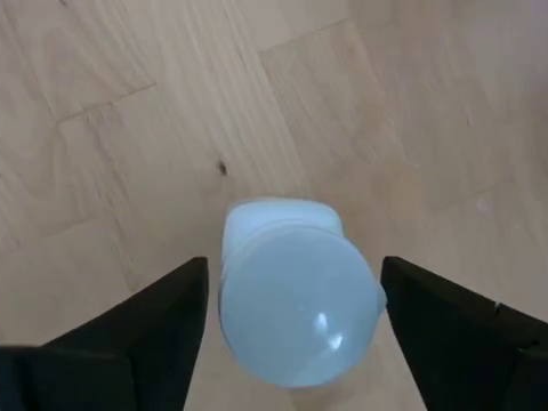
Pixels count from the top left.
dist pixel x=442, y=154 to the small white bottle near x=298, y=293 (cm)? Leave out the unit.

13.0

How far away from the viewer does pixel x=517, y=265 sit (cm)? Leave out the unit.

18.8

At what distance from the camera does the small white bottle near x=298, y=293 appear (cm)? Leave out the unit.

8.5

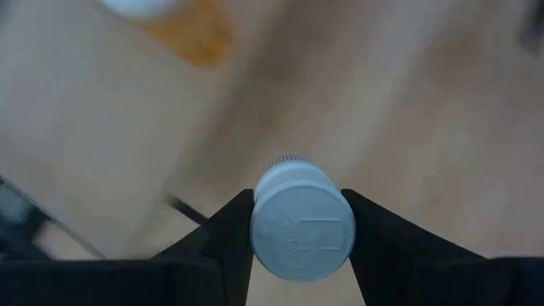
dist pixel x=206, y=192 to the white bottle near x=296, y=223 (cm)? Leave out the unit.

24.1

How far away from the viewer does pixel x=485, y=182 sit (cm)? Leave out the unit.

25.7

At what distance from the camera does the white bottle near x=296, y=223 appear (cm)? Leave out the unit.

8.3

